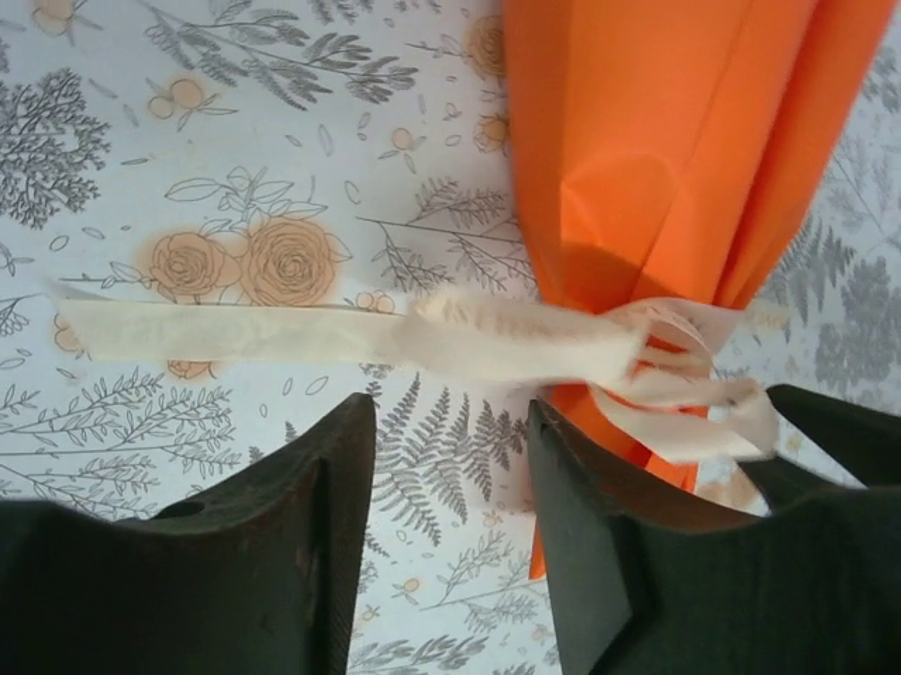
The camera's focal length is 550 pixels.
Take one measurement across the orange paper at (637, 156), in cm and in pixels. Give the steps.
Actual size ~ 15.7 cm
Opposite edges: (514, 156), (828, 156)
Size in the image = 828 - 514 = 314 px
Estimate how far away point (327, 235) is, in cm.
24.9
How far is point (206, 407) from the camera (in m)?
0.244
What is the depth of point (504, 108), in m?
0.270
